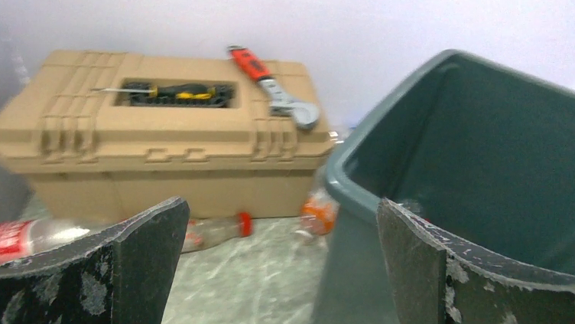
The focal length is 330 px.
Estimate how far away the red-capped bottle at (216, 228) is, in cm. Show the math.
Real size ≈ 4.4 cm
Opposite edges: (215, 218), (219, 244)
Apparent size = √((219 - 215)² + (244 - 218)²) = 26 px
Depth = focal length · real size / apparent size = 330 · 4.4 / 26 = 55.8 cm
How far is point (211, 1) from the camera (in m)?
0.566
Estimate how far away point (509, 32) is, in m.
0.681
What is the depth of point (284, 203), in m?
0.575
